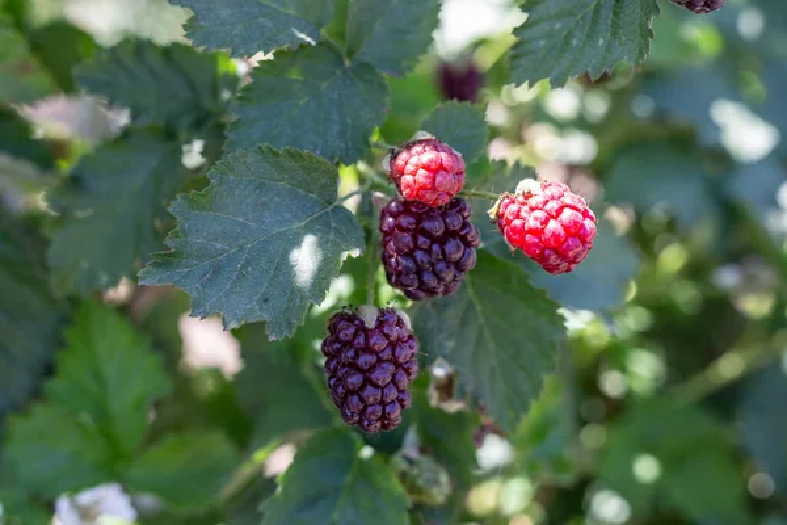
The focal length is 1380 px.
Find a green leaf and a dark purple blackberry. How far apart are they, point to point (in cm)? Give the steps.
Green leaf: pixel (259, 239), depth ≈ 31.9 cm
Dark purple blackberry: pixel (370, 366), depth ≈ 32.0 cm
Gap across the image ≈ 3.9 cm
Depth gap = 32.0 - 31.9 = 0.1 cm
Distance = √(gap across the image² + depth gap²) = √(3.9² + 0.1²) = 3.9 cm
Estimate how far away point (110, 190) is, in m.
0.405
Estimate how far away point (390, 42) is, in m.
0.362
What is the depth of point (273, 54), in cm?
35.6
